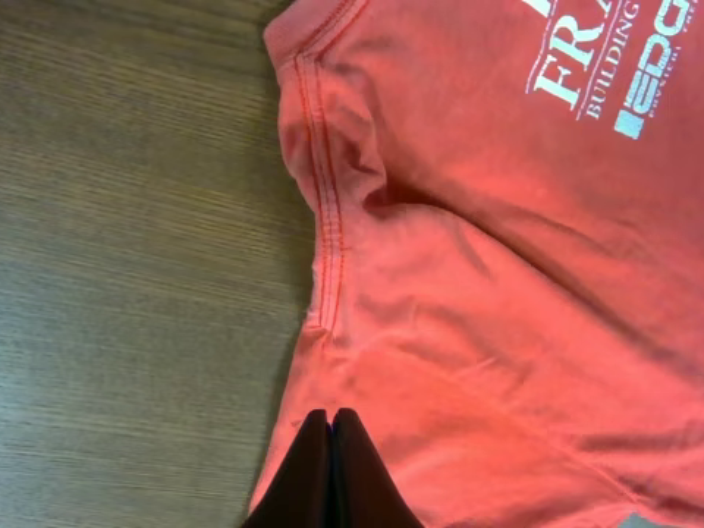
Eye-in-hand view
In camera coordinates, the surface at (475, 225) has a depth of 0.232 metres.
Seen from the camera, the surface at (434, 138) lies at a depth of 0.221 metres.
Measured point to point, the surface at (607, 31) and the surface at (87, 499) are 0.334 metres apart.
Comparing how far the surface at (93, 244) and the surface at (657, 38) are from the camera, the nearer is the surface at (93, 244).
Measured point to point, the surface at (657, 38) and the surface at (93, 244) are 0.282 metres apart.
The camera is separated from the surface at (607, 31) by 0.230 metres.
